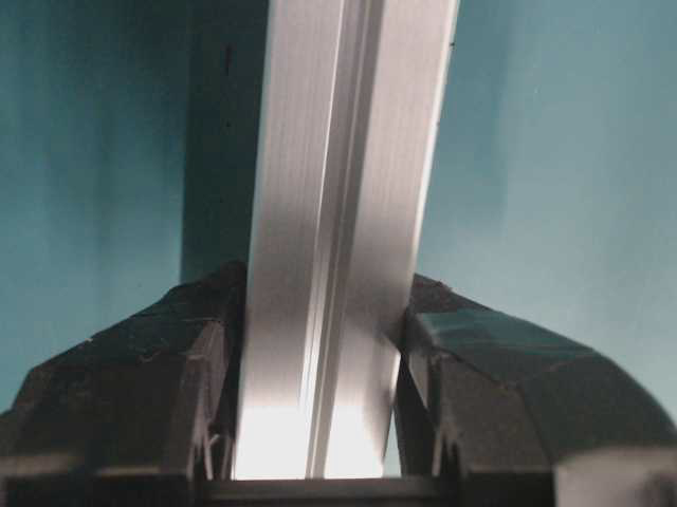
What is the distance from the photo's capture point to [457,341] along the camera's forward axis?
3.50 inches

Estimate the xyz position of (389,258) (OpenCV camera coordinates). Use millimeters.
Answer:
(11, 2, 114)

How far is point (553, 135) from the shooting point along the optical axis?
15.3cm

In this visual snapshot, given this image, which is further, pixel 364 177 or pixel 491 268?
pixel 491 268

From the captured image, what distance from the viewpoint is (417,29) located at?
0.105m

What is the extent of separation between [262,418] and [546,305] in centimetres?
8.1

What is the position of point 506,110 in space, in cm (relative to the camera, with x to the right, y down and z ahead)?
(4.1, -3.1, 15.1)

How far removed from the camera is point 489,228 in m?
0.159

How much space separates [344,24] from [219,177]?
5.2cm

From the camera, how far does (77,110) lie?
0.470ft

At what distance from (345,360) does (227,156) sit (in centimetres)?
5.5

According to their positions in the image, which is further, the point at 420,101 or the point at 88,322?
the point at 88,322

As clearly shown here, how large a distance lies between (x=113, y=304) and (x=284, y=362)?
2.30 inches

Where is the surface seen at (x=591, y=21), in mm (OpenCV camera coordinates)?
(58, -49, 145)

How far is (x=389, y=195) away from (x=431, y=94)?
0.018 m

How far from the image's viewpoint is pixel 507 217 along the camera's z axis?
159 mm

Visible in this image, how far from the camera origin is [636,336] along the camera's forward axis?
0.170 m

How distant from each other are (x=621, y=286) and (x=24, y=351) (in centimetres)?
14.6

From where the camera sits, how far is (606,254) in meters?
0.162

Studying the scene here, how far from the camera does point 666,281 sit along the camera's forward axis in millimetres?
166
